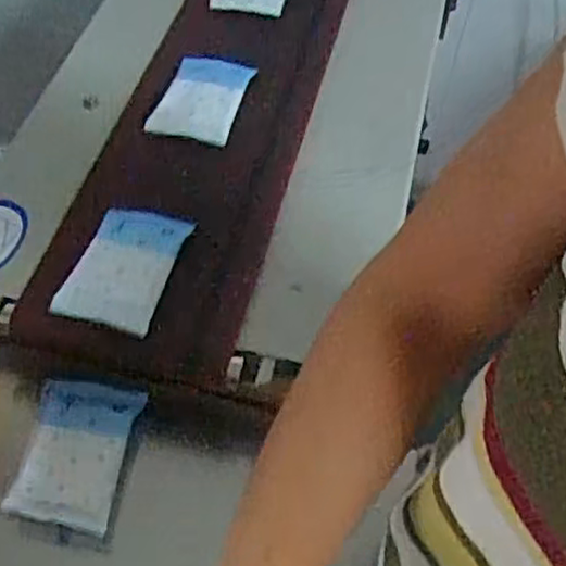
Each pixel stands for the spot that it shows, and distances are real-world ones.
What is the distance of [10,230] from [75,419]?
0.20 meters

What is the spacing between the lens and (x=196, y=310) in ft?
2.52

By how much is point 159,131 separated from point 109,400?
0.30 m

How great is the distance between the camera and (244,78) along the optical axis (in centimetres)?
87.3

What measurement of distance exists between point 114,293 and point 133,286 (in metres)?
0.02

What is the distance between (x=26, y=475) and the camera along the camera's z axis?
2.092 ft

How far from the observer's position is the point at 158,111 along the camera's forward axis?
32.34 inches

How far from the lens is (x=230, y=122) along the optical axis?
836 millimetres

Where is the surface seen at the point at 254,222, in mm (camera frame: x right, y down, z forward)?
(-36, -72, 910)

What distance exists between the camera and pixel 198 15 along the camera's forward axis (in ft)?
3.26

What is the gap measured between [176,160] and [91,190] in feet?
0.32

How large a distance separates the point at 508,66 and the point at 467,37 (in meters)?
0.20

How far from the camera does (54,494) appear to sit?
2.071ft

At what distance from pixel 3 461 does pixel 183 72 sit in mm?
586

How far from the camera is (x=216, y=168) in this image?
33.34 inches

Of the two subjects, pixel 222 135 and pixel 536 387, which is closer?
pixel 536 387

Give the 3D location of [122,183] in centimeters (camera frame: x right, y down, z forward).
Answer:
(-17.6, -10.9, 82.7)

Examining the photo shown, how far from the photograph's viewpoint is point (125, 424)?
2.171 feet

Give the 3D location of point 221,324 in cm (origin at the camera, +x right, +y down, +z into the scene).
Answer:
(-6.5, 4.1, 77.8)
